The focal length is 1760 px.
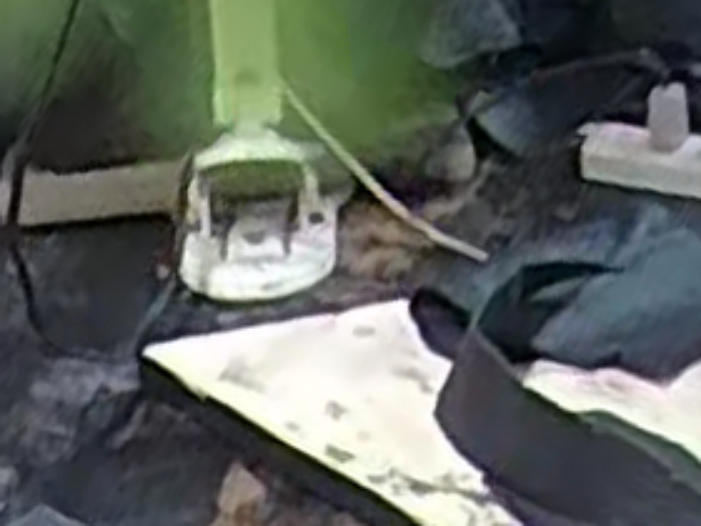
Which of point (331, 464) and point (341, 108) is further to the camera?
point (341, 108)

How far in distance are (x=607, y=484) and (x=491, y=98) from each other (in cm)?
42.3

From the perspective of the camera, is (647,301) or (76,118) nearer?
(647,301)

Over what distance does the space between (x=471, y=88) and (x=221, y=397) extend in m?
0.31

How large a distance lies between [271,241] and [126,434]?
0.633 feet

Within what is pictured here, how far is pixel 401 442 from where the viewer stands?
2.530ft

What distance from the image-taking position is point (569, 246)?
0.87 meters

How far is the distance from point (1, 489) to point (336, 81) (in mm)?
309

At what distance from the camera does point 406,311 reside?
84.3 centimetres

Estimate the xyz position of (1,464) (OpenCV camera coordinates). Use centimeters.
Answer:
(-16.4, 9.5, 81.7)

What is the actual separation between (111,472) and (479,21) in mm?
396

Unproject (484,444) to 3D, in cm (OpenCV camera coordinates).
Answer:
(5.5, 7.4, 72.2)

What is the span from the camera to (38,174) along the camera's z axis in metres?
1.03

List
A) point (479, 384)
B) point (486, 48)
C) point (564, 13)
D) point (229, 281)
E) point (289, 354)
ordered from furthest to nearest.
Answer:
point (564, 13) → point (486, 48) → point (229, 281) → point (289, 354) → point (479, 384)

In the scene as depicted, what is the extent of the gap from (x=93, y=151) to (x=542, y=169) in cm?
27.0

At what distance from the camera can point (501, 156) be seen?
1.07 metres

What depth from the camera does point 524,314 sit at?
2.762 ft

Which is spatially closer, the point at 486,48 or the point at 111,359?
the point at 111,359

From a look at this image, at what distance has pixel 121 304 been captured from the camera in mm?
971

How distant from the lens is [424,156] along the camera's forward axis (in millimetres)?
1030

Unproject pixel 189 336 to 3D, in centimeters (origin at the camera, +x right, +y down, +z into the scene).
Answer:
(-8.1, 3.7, 87.3)

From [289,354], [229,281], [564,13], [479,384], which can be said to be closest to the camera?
[479,384]

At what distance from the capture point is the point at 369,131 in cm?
100.7
